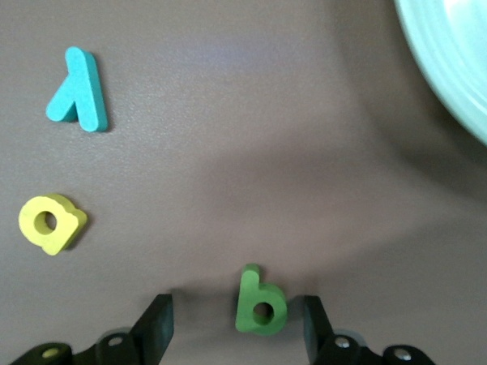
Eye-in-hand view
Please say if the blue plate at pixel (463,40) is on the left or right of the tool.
Right
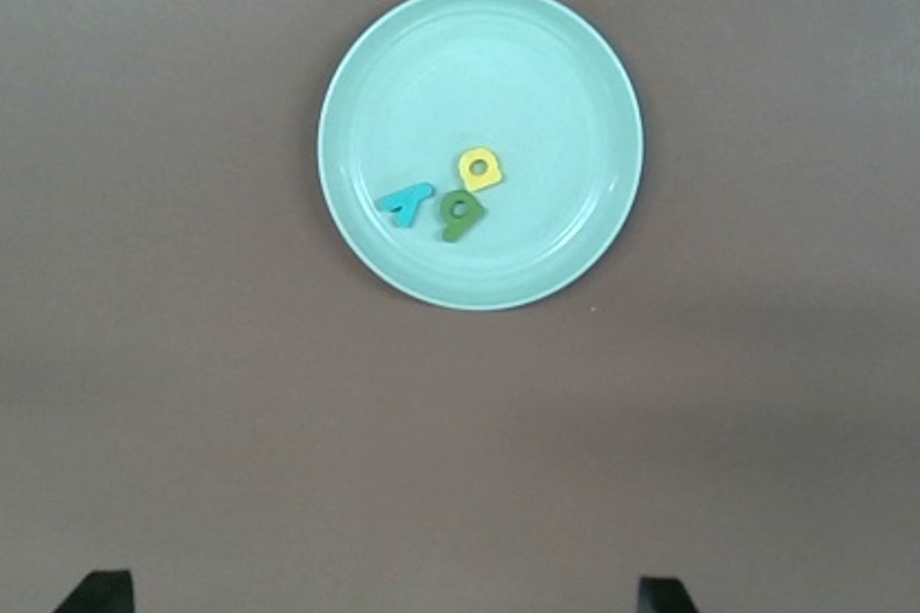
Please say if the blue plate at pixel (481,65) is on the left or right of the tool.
Right
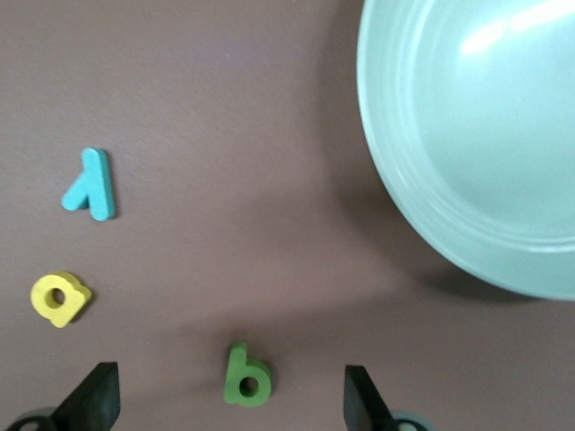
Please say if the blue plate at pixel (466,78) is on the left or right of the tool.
Right
